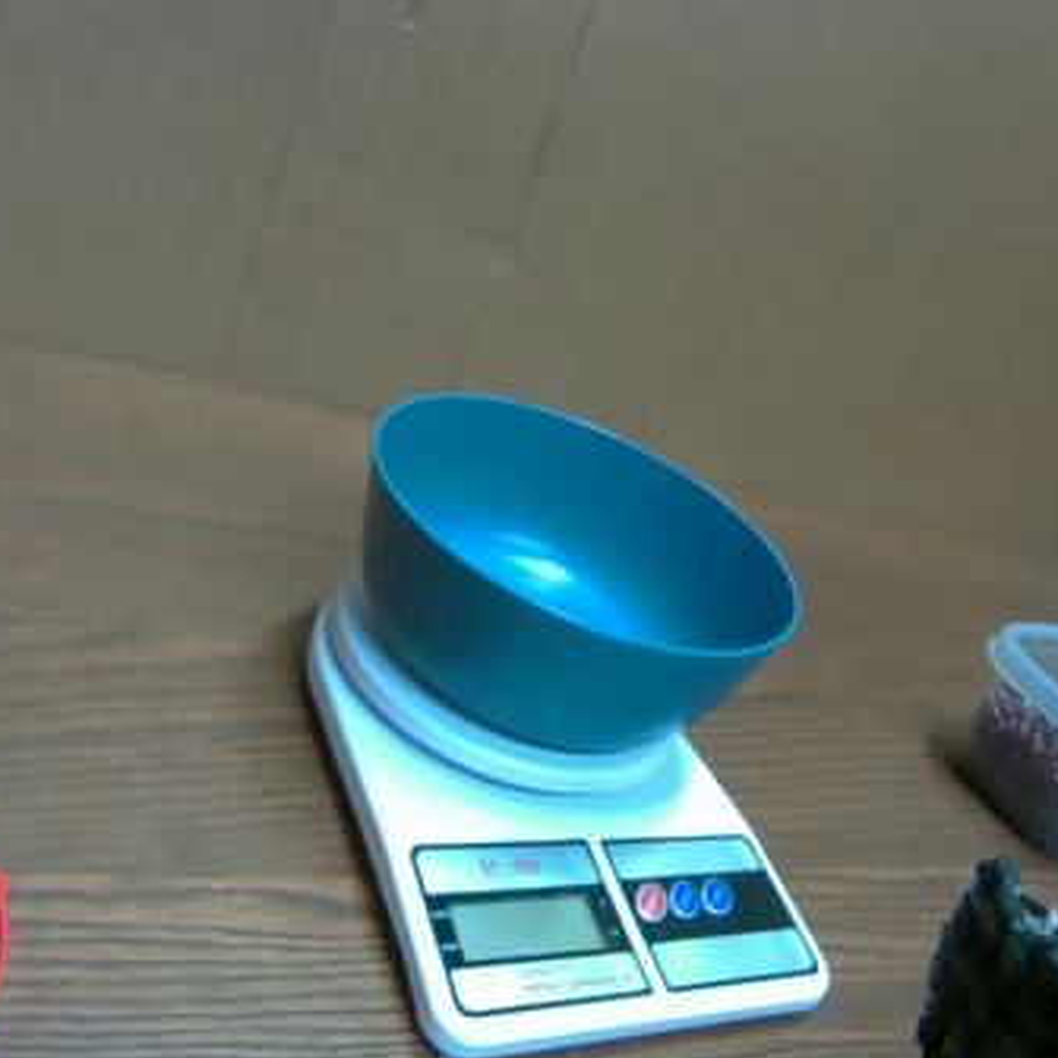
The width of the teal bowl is 13cm.
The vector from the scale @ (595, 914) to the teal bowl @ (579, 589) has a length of 16cm.
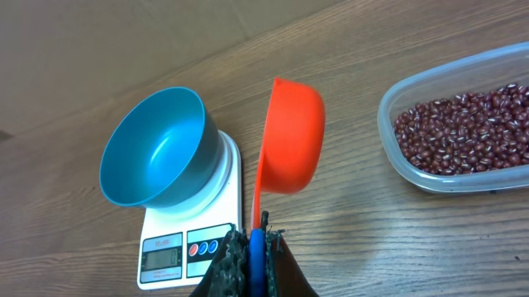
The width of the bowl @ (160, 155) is 17cm.
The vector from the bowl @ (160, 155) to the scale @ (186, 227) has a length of 12cm.
